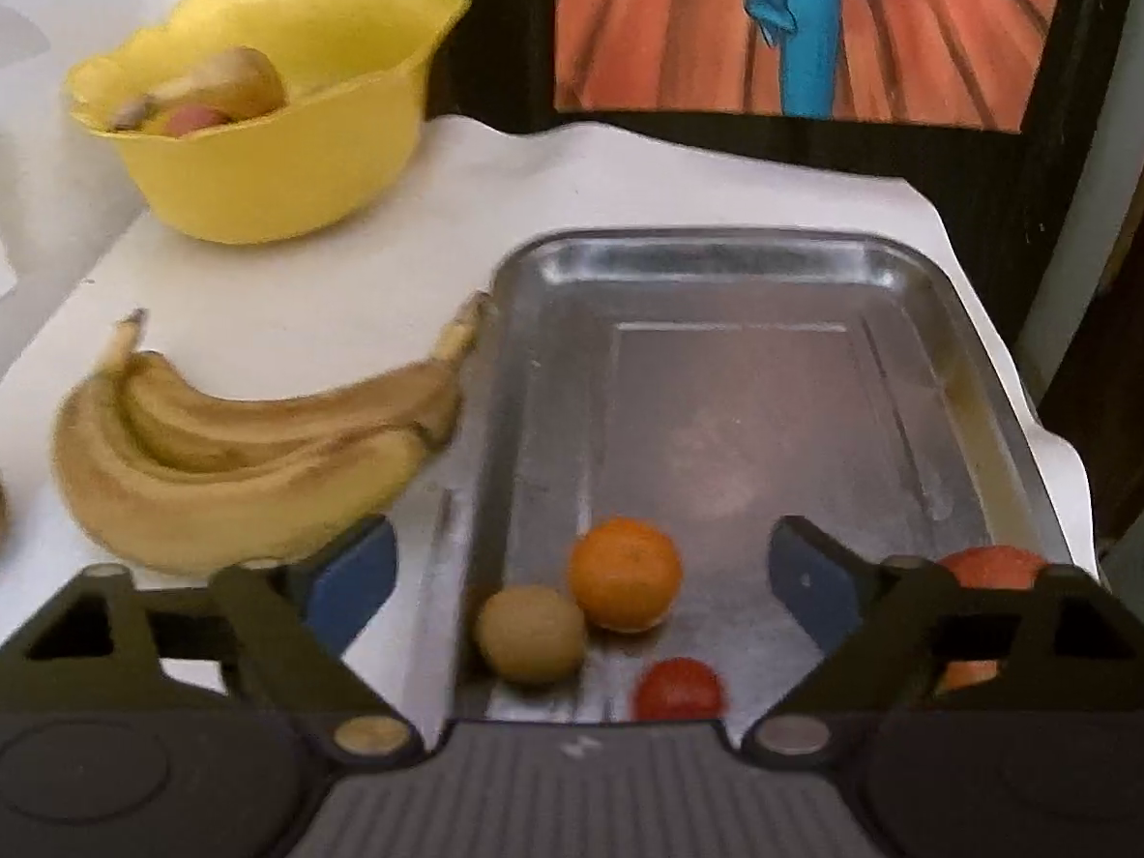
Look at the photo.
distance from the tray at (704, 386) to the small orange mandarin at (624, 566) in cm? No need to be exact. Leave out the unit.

11

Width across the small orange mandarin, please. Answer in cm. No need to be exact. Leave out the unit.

3

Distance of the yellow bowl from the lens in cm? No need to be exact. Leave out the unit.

40

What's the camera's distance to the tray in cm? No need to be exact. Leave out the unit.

28

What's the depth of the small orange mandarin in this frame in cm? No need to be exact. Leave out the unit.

19

